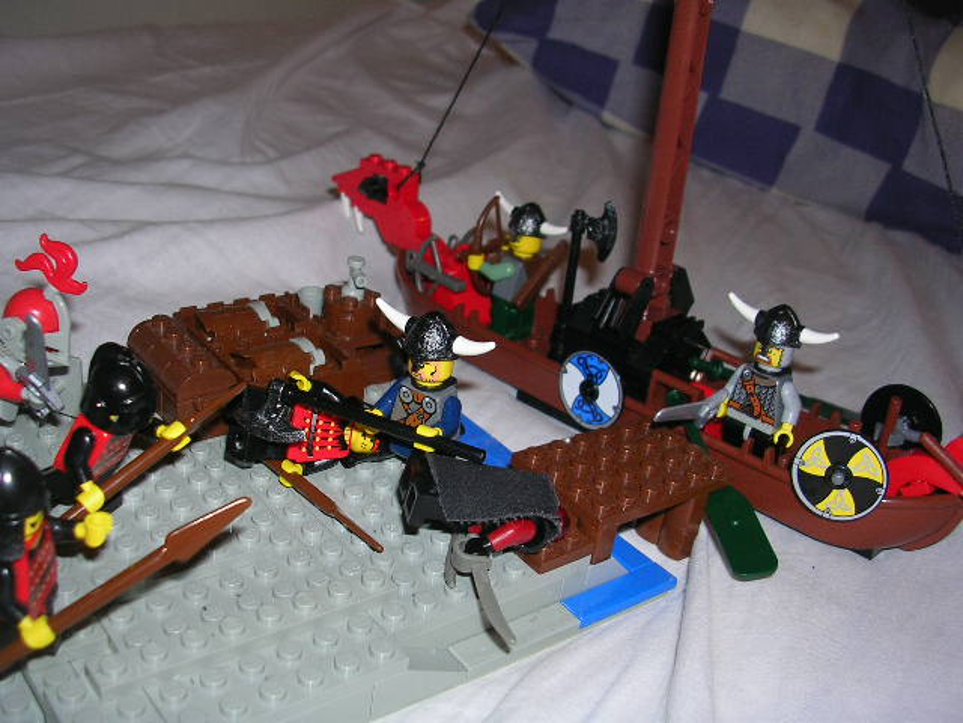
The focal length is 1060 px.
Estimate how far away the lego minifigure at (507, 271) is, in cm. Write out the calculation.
Endpoints: (526, 203), (506, 338)
Physical span ≈ 4.6 cm
Apparent span = √((526 − 506)² + (338 − 203)²) = 136 px
Distance from the camera = focal length × physical span / apparent span = 1060 × 4.6 / 136 = 35.9 cm
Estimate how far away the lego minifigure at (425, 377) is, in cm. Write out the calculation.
Endpoints: (375, 304), (495, 343)
Physical span ≈ 3.2 cm
Apparent span = √((495 − 375)² + (343 − 304)²) = 126 px
Distance from the camera = focal length × physical span / apparent span = 1060 × 3.2 / 126 = 26.9 cm
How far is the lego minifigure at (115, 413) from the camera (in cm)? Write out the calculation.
Endpoints: (123, 344), (59, 504)
Physical span ≈ 3.8 cm
Apparent span = √((123 − 59)² + (504 − 344)²) = 172 px
Distance from the camera = focal length × physical span / apparent span = 1060 × 3.8 / 172 = 23.4 cm
